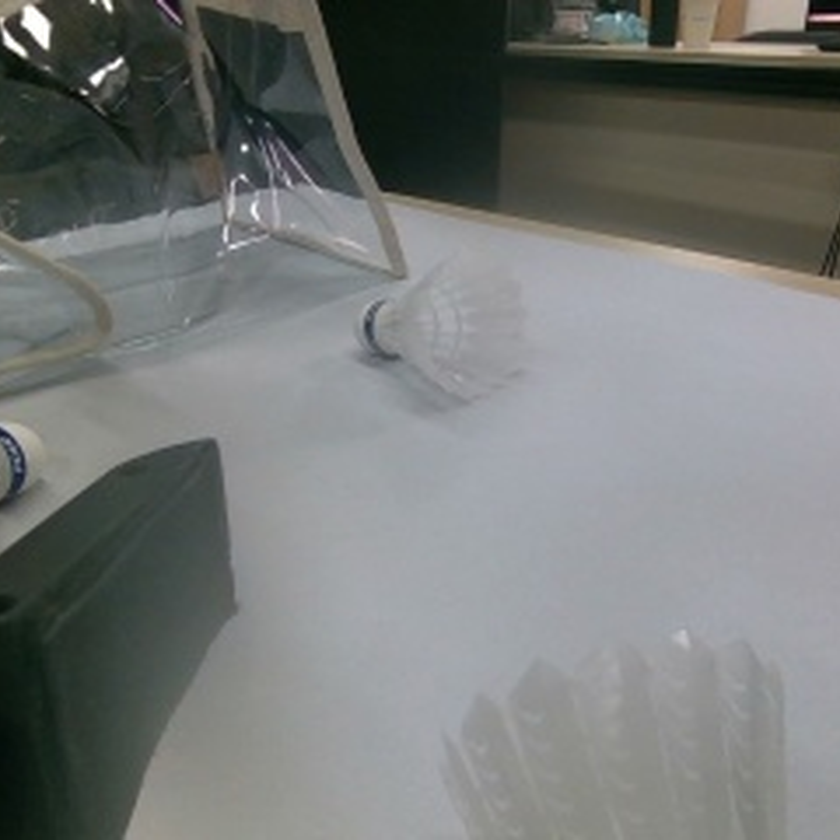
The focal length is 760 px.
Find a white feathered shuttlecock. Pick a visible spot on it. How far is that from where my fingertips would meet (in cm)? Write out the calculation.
Where the fingertips would meet: pixel (563, 463), depth ≈ 11.2 cm
White feathered shuttlecock: pixel (624, 750), depth ≈ 16.7 cm
Forward = object depth - fingertip depth = 16.7 - 11.2 = 5.5 cm
Right of the fingertips ≈ 1.8 cm
Down from the fingertips ≈ 6.7 cm
Straight-line distance = √(forward² + right² + down²) = √(5.5² + 1.8² + 6.7²) = 8.9 cm
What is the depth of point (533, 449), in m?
0.287
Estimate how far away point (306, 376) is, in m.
0.345
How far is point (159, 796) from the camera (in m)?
0.159
